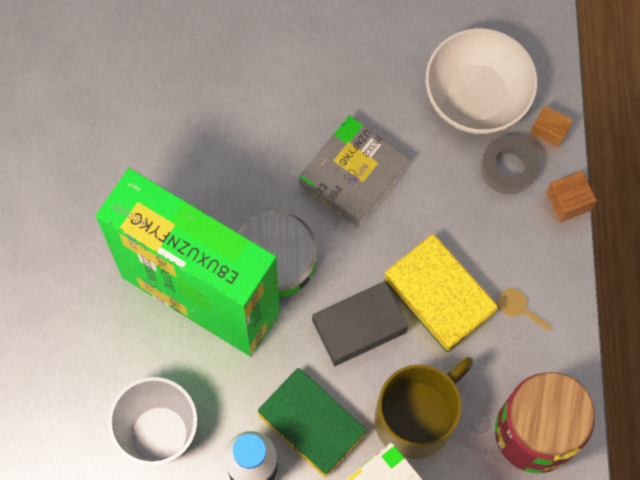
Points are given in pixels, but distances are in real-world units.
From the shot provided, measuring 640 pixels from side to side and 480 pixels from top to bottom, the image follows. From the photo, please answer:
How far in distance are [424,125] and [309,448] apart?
0.37 m

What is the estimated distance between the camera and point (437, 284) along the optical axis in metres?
1.55

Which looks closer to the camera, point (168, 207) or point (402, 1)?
point (168, 207)

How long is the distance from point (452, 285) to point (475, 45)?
268mm

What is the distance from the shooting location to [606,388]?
2.51 metres

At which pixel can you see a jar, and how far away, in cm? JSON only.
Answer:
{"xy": [545, 422], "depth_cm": 143.2}

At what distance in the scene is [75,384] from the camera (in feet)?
5.09

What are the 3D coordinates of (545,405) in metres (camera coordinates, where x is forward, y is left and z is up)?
(1.437, -0.209, -0.154)

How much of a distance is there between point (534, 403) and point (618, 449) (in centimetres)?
109.3

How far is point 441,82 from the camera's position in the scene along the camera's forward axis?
1638mm

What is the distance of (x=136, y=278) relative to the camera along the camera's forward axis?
1.54 m

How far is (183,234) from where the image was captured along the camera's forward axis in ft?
4.50

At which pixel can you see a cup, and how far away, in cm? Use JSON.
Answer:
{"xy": [152, 421], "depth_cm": 153.9}

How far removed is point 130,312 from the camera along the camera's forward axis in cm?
157.4

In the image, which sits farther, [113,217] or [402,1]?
[402,1]

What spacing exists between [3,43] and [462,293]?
0.56 metres

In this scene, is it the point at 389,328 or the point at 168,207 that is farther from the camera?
the point at 389,328

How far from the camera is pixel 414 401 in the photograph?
1548 millimetres

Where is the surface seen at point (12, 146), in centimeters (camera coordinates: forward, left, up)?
(162.2, 32.2, 9.8)
